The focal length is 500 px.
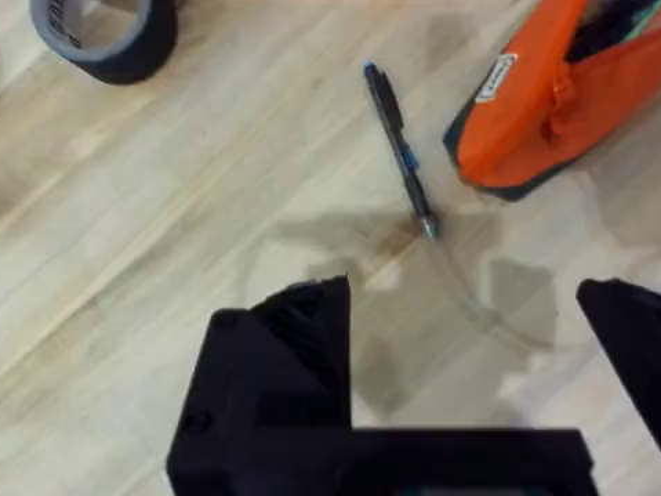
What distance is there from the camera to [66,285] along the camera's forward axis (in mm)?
422

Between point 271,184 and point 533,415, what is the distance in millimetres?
272

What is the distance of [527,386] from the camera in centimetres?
38.0

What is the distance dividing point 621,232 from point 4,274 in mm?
497

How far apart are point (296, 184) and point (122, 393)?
0.719ft

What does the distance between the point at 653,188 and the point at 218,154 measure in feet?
1.121

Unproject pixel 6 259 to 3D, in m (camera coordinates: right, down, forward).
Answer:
(-0.269, 0.009, 0.428)

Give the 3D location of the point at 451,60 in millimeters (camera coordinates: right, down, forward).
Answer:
(97, -149, 397)

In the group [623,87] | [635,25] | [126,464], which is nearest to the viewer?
[623,87]

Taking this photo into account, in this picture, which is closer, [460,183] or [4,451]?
[460,183]

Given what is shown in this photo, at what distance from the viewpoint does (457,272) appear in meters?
0.389

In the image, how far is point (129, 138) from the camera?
422 millimetres

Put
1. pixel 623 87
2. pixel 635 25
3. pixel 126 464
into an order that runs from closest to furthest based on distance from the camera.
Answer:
1. pixel 623 87
2. pixel 635 25
3. pixel 126 464

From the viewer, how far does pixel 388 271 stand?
0.394 meters

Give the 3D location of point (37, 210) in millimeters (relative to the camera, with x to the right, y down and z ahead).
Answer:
(-242, -31, 427)

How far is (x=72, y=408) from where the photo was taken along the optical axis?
16.39 inches

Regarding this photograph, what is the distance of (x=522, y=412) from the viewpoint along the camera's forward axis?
1.243 ft

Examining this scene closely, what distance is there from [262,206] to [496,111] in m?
0.190

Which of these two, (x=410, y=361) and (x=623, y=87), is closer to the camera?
(x=623, y=87)

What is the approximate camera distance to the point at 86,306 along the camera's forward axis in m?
0.419

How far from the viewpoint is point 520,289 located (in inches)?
15.09

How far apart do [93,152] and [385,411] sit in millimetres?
317

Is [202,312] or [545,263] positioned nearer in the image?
[545,263]
